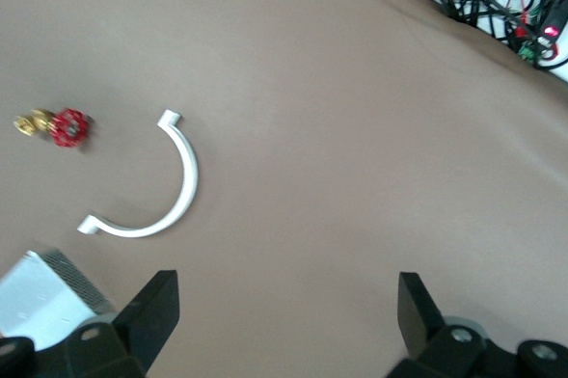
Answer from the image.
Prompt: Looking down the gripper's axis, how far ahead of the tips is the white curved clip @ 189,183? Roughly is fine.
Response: around 32 cm

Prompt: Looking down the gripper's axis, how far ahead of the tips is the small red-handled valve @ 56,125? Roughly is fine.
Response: around 31 cm

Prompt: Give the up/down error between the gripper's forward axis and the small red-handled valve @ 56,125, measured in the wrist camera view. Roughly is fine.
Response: 7 cm up

